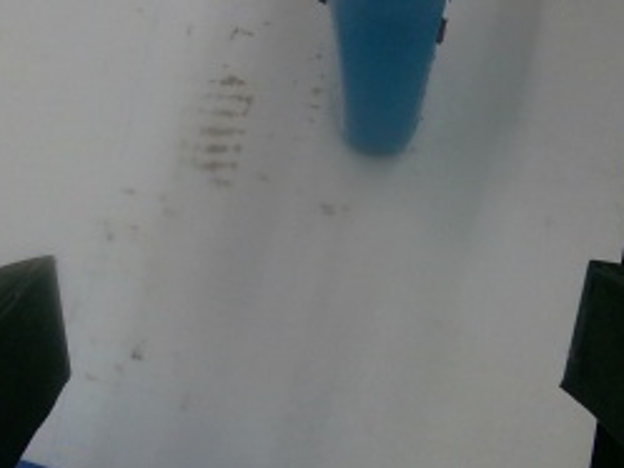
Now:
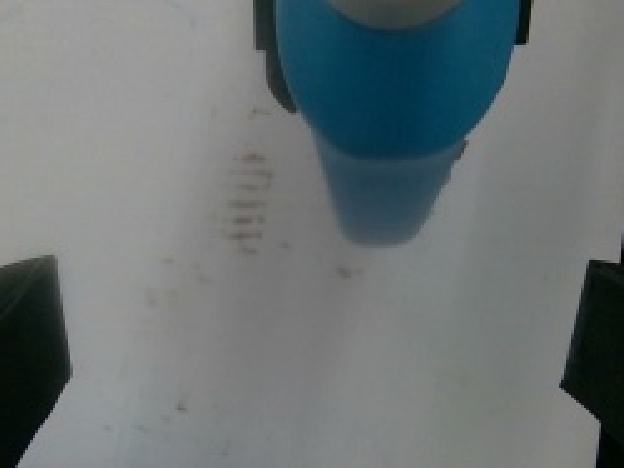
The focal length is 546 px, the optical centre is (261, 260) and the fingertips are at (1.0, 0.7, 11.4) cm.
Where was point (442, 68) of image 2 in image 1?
out of view
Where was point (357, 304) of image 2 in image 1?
[340, 243]
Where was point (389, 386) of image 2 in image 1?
[371, 336]
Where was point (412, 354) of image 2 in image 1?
[398, 300]
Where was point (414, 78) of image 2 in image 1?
out of view
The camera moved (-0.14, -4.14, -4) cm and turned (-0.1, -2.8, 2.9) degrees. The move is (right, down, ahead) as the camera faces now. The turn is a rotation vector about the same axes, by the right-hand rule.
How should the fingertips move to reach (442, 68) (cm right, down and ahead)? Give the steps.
Match in image 1: out of view, so can't triangulate
Depth by eye ≈ 10.8 cm
Right of the camera = (x − centre x) × depth ÷ focal length = (442 − 261) × 10.8 ÷ 546 = 3.6 cm
Down from the camera = (y − centre y) × depth ÷ focal length = (68 − 260) × 10.8 ÷ 546 = -3.8 cm
Offset = (right, down, depth) − fingertips = (3.6, -3.8, 10.8) − (1.0, 0.7, 11.4) = (2.6, -4.5, -0.6) cm
Between the fingers? no
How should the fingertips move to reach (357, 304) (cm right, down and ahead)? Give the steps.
Match in image 1: (340, 243)
Lens distortion: small
Corrected for the turn = (340, 243) rotated by (0.1, 2.8, -2.9) degrees = (366, 237)
Shift in y = 237 − 304 = -67 px
Pixels from centre = 237 − 260 = -23 px
Depth = (focal length × move down − pixels from centre × move ahead) ÷ shift = (546 × (-4.14) − (-23) × (-4)) ÷ (-67) = (-2260.44 − 92) ÷ (-67) = -2352.44 ÷ (-67) = 35.1 cm
Right of the camera = (x − centre x) × depth ÷ focal length = (357 − 261) × 35.1 ÷ 546 = 6.2 cm
Down from the camera = (y − centre y) × depth ÷ focal length = (304 − 260) × 35.1 ÷ 546 = 2.8 cm
Offset = (right, down, depth) − fingertips = (6.2, 2.8, 35.1) − (1.0, 0.7, 11.4) = (5.2, 2.1, 23.7) cm
Between the fingers? no
